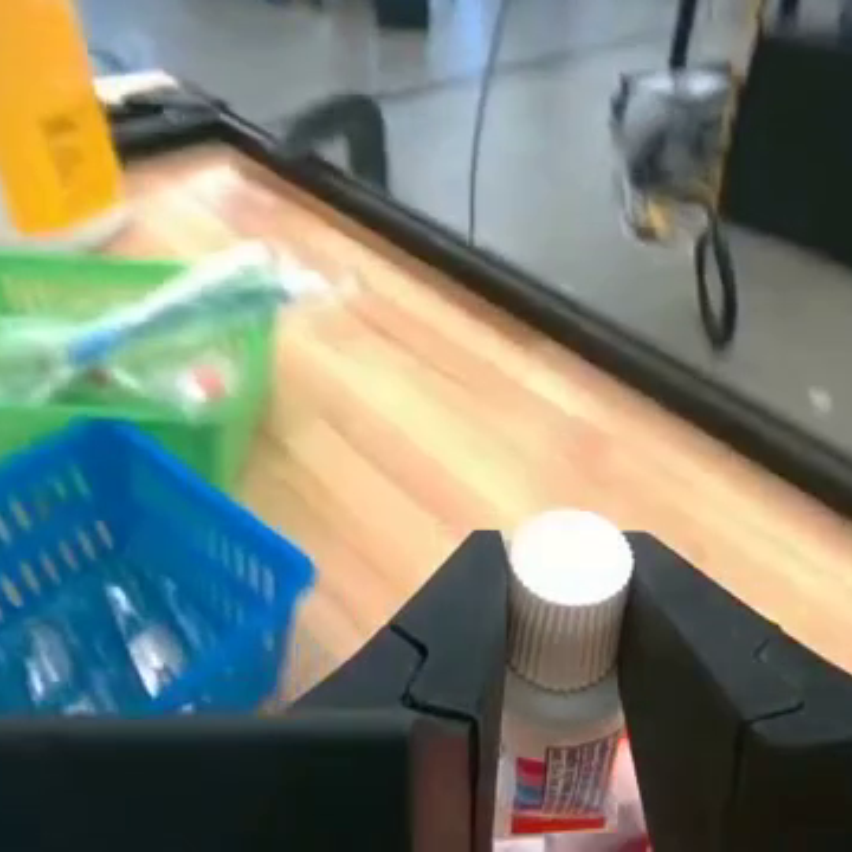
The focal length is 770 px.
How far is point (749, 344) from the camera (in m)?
1.907
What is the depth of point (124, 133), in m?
0.555
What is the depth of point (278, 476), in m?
0.329
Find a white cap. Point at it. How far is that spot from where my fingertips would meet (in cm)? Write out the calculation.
Where the fingertips would meet: at (572, 560), depth ≈ 10.9 cm
White cap: at (569, 547), depth ≈ 9.6 cm
Forward = object depth − fingertip depth = 9.6 − 10.9 = -1.3 cm
Right of the fingertips ≈ -0.2 cm
Down from the fingertips ≈ -0.4 cm
Distance = √(forward² + right² + down²) = √((-1.3)² + (-0.2)² + (-0.4)²) = 1.4 cm
